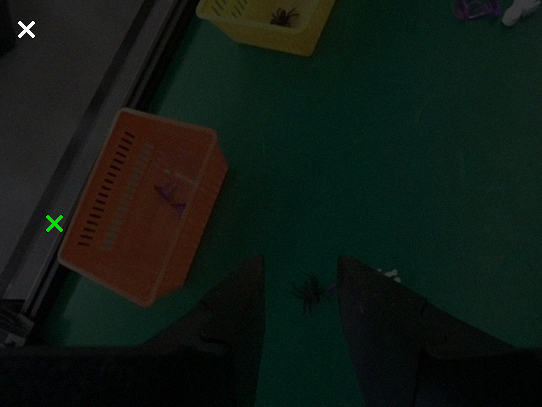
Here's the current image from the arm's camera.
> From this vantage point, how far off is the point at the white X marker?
Close to 75.4 inches.
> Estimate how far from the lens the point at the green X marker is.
61.2 inches, roughly.
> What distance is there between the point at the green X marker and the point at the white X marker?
Around 44.4 inches, point to point.
